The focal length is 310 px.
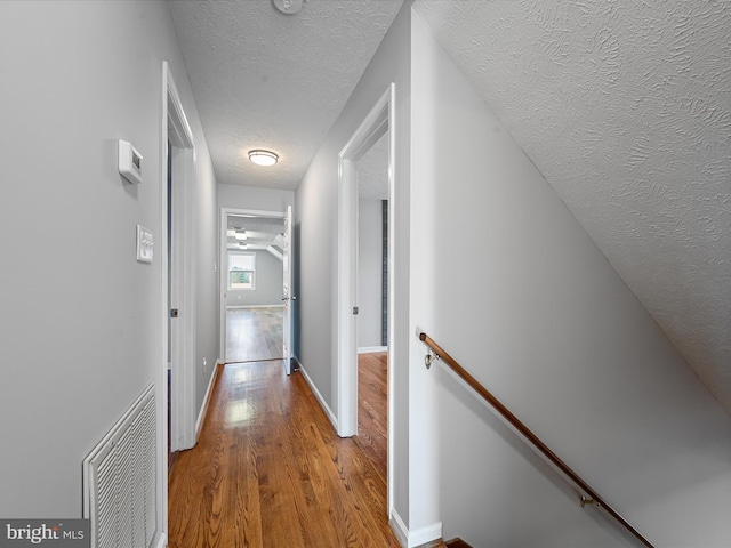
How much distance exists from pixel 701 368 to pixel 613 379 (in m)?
0.62

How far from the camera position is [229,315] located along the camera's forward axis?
31.5ft

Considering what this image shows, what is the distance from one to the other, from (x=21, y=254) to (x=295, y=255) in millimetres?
3804

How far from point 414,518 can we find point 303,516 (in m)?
0.58

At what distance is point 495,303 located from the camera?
1526 millimetres

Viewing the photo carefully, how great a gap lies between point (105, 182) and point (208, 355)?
2.61 metres

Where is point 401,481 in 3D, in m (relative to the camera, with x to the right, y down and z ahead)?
(0.17, 0.98, 1.44)

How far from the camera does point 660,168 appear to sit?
120 cm

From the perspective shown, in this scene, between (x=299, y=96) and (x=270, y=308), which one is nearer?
(x=299, y=96)

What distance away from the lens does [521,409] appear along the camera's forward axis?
160cm

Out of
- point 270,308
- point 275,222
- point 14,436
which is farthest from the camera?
point 270,308

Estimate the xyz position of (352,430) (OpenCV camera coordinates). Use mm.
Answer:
(-100, 1193, 2326)

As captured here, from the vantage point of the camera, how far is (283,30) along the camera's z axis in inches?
62.3

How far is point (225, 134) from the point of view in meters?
2.77

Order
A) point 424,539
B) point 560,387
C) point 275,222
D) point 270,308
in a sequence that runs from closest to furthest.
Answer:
point 424,539 → point 560,387 → point 275,222 → point 270,308

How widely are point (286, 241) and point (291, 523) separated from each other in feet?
10.1

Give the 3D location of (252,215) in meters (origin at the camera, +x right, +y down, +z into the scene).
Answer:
(-1.58, -0.83, 4.31)

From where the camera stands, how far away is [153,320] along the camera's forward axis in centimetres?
124

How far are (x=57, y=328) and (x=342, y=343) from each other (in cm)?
177

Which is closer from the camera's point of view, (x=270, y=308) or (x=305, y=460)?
(x=305, y=460)

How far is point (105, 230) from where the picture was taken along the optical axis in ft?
2.75

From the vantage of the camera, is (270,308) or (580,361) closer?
(580,361)

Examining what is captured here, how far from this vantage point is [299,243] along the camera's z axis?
159 inches
